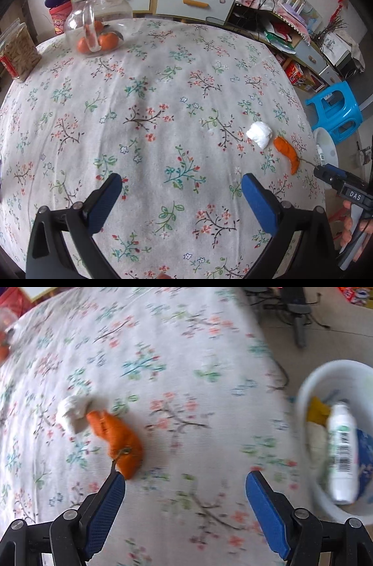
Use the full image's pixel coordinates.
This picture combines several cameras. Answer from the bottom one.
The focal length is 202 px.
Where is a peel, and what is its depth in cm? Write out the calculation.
Pixel: (116, 441)
Opposite edges: (107, 446), (133, 429)
Size in pixels = √((133 − 107)² + (446 − 429)²) = 31 px
Real size ≈ 2.6 cm
Distance = focal length × real size ÷ size in pixels = 202 × 2.6 ÷ 31 = 16.9 cm
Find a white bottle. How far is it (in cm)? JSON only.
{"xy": [340, 450], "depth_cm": 15.9}
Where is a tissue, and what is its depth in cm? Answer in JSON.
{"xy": [74, 411], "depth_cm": 17.8}
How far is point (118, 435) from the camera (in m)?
0.161
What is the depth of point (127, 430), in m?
0.167
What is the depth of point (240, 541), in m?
0.130
